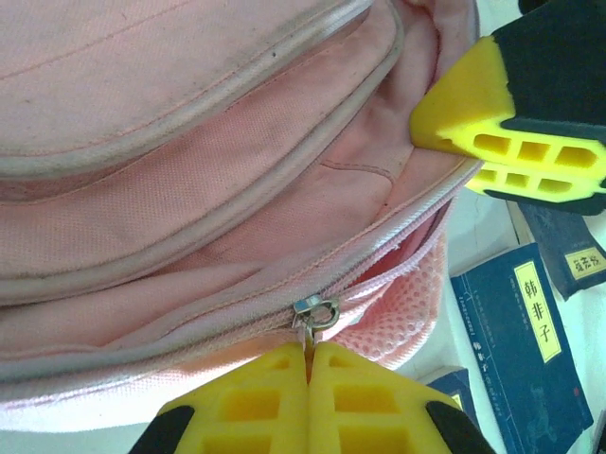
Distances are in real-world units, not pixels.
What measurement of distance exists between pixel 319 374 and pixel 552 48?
0.113 meters

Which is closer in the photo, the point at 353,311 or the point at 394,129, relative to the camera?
the point at 353,311

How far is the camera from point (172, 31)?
0.121 meters

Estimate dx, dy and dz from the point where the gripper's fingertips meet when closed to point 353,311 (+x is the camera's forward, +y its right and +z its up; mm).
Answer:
(16, 13, 9)

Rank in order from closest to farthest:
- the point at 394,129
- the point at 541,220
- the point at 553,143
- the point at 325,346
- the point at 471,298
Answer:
the point at 325,346 → the point at 553,143 → the point at 394,129 → the point at 471,298 → the point at 541,220

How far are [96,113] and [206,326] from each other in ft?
0.221

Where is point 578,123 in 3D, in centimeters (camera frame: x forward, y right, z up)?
(9.9, 7.4, 2.7)

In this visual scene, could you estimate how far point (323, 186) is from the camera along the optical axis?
140 mm

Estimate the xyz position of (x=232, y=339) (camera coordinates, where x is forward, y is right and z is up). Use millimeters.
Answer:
(93, -18, -28)

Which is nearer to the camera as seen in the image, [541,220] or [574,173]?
[574,173]

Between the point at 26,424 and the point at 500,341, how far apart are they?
0.327m

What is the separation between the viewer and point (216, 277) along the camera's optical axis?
111 millimetres

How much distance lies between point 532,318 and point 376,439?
35.5 centimetres

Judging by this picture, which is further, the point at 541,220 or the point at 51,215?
the point at 541,220

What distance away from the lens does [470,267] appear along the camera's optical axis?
32.2cm

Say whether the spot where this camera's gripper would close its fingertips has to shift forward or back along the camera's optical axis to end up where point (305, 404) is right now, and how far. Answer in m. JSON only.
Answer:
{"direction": "back", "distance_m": 0.029}

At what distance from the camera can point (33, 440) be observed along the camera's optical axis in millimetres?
127

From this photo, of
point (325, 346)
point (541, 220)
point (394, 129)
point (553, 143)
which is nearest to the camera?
point (325, 346)

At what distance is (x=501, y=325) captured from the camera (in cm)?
31.7

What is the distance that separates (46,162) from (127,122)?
2.3 centimetres

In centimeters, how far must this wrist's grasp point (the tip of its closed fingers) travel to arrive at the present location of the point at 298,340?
0.7

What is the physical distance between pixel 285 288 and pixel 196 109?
62mm

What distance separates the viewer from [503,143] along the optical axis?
12.2 centimetres

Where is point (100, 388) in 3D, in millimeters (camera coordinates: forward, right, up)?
(86, -47, -38)

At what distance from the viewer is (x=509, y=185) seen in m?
0.137

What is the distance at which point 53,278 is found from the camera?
0.097 metres

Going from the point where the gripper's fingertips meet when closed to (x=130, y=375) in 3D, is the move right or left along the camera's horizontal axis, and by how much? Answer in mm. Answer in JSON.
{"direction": "left", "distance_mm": 42}
